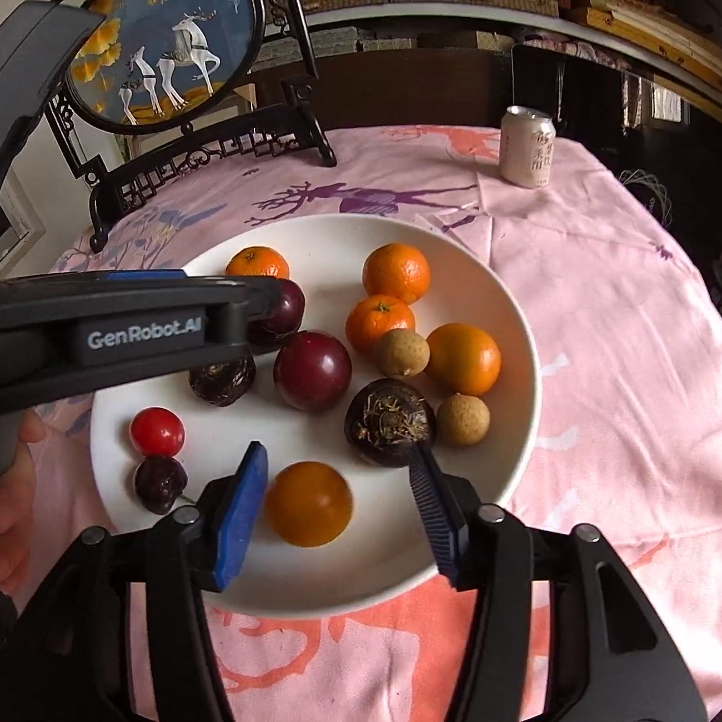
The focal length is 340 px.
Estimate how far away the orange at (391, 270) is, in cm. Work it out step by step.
Physical span ≈ 3.9 cm
Endpoints: (364, 264), (430, 279)
Span in the image = sqrt((430 - 364)^2 + (279 - 264)^2) = 68 px
Distance = focal length * physical span / span in the image = 340 * 3.9 / 68 = 19.5 cm
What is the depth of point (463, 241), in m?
0.246
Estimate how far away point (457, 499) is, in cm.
8.3
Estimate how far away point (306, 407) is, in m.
0.167
